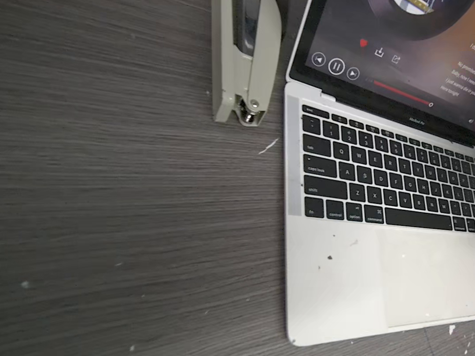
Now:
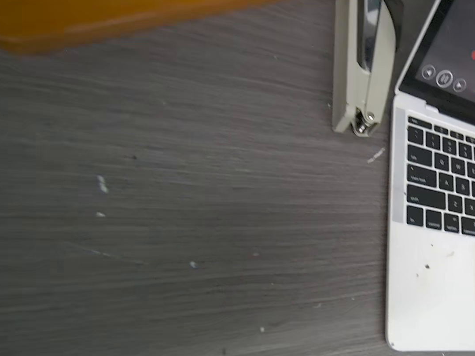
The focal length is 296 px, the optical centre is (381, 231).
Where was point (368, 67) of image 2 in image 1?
[250, 51]
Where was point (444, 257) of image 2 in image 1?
[348, 246]
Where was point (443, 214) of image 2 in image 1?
[345, 203]
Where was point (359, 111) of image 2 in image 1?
[240, 98]
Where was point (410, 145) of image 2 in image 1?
[306, 135]
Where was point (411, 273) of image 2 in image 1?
[312, 266]
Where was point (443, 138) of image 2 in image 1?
[342, 127]
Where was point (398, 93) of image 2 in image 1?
[289, 81]
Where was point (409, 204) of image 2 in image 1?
[307, 196]
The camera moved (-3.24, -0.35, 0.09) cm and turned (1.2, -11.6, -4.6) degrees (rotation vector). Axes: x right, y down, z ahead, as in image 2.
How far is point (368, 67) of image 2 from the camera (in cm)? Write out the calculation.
Match in image 1: (250, 51)
Lens distortion: small, but non-square pixels can throw off triangulation
Depth: about 23.9 cm
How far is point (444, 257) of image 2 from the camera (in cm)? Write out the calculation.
Match in image 1: (348, 246)
Lens distortion: small
Without the rotation = (348, 246) rotated by (-1.2, 11.6, 4.6) degrees = (407, 252)
Parallax in x = 407 - 444 = -37 px
Pixels from centre = 407 - 381 = 26 px
Depth = (focal length * move right - pixels from centre * move ahead) / parallax = (296 * (-3.24) - 26 * 0.09) / (-37) = (-959.04 - 2.34) / (-37) = -961.38 / (-37) = 26.0 cm
